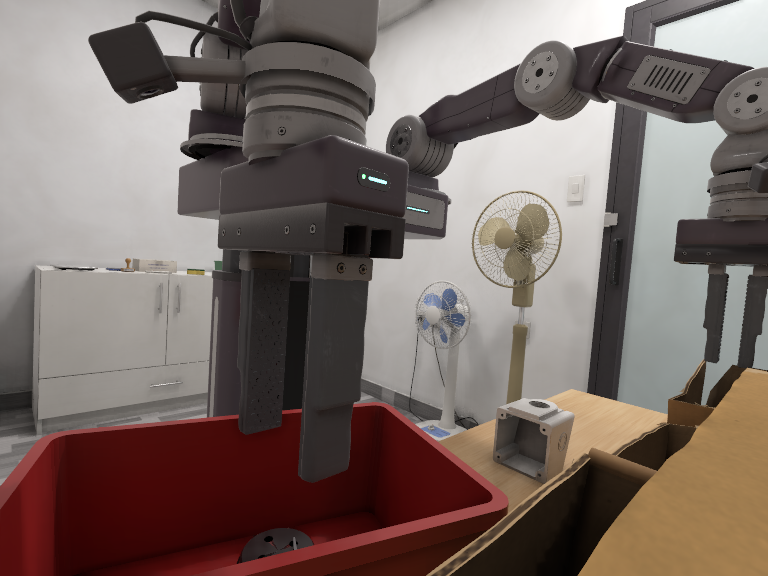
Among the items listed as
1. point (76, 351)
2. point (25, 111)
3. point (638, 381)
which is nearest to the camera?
point (638, 381)

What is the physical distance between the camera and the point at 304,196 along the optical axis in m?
0.173

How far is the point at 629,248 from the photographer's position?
1.695 meters

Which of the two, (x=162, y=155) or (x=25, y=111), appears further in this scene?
(x=162, y=155)

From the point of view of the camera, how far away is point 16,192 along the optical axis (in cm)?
214.4

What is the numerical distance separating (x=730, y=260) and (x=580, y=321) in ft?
5.031

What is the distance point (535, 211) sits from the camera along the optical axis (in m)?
1.665

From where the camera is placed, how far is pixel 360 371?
0.198 metres

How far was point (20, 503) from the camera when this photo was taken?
0.184 m

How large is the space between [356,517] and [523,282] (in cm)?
164.0

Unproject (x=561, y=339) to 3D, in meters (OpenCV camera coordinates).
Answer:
(0.840, 0.244, 1.907)

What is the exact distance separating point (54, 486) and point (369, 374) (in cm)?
272.2

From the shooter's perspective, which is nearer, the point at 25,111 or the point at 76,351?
the point at 76,351

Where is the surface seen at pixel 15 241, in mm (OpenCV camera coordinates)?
(-1973, -249, 2159)

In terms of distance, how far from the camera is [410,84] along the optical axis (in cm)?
264.0

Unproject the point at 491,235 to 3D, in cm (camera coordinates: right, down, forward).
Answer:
(48.3, -23.6, 181.1)

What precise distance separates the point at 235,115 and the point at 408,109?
2316 millimetres

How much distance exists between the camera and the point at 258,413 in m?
0.240

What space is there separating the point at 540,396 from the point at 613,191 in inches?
39.50

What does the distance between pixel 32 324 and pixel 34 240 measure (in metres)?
0.465

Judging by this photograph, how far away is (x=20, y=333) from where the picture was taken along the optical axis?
2205mm

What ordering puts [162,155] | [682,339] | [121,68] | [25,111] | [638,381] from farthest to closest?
[162,155]
[25,111]
[638,381]
[682,339]
[121,68]
